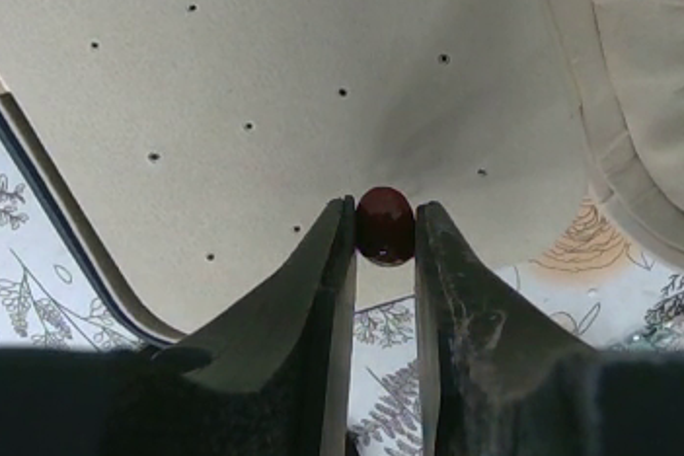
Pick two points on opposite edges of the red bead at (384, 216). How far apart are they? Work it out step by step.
Physical span ≈ 1.5 cm
Edge pixels: (384, 188), (384, 266)
Apparent span = 266 - 188 = 78 px
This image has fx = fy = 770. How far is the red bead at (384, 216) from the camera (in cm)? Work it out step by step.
Depth = focal length * physical span / apparent span = 770 * 1.5 / 78 = 14.8 cm
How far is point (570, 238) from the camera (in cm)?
20.4
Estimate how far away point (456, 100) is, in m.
0.150
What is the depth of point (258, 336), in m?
0.082
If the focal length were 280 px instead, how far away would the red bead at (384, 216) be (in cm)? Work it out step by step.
Depth = focal length * physical span / apparent span = 280 * 1.5 / 78 = 5.4 cm
